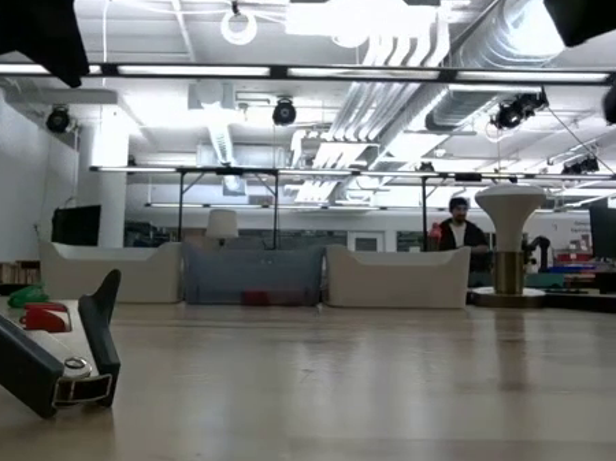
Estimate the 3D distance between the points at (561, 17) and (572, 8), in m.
0.012
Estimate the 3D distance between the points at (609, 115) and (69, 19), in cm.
43.5
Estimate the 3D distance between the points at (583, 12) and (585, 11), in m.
0.001
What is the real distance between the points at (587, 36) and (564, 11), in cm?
2.3
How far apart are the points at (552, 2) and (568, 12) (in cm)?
1.7
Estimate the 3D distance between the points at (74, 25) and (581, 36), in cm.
38.8
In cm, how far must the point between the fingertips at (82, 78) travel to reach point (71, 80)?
1.5
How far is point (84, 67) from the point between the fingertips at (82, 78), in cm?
1.9
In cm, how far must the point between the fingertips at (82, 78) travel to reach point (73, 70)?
1.9
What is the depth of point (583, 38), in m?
0.258
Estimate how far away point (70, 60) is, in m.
0.409
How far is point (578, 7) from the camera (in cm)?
23.7
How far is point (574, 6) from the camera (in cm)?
24.0
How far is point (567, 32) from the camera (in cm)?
25.3
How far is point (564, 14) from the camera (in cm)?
25.1
